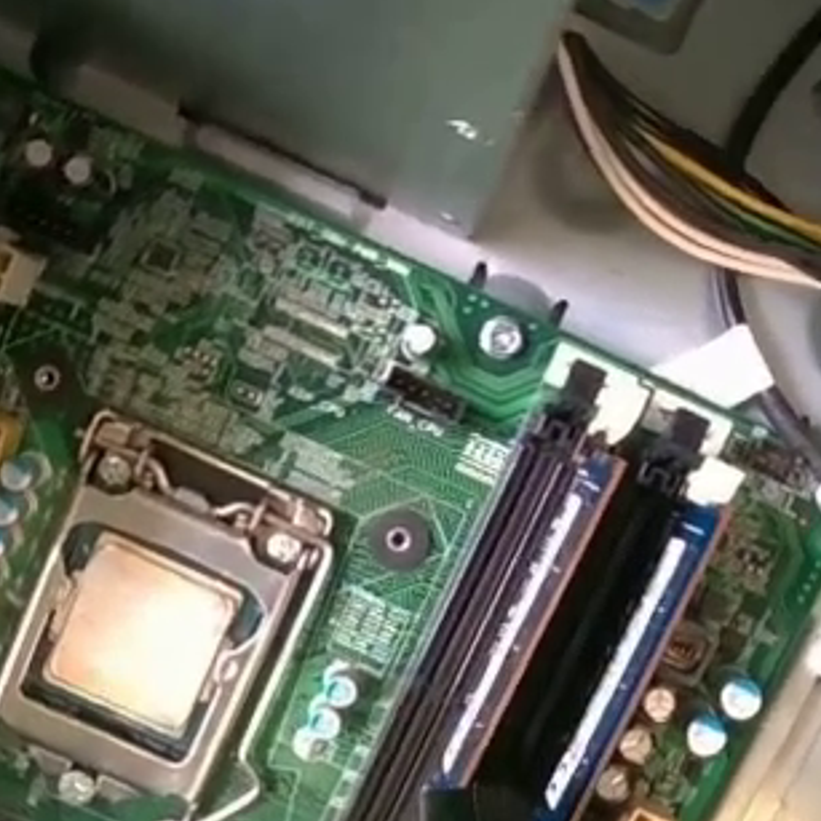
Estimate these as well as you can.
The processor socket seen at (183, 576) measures 5.1cm across.
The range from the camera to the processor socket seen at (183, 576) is 20.4cm.
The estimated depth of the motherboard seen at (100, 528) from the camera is 20.4cm.
